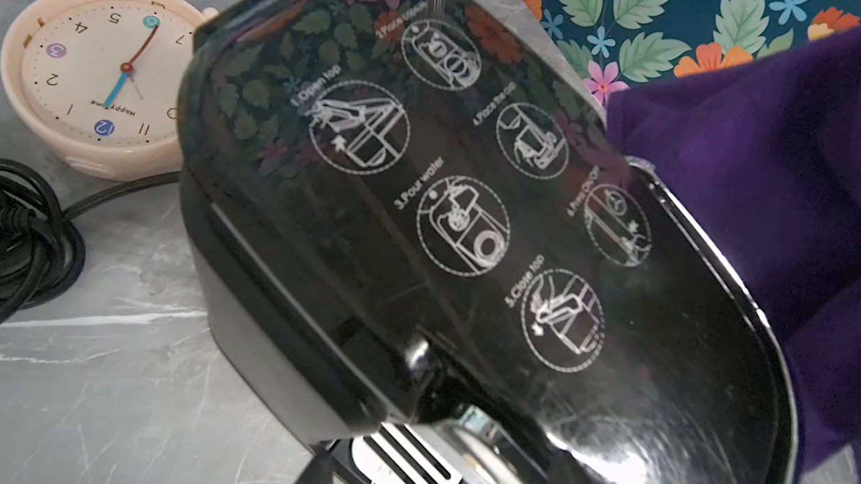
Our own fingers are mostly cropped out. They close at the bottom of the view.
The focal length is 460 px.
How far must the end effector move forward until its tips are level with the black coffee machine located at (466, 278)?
26 mm.
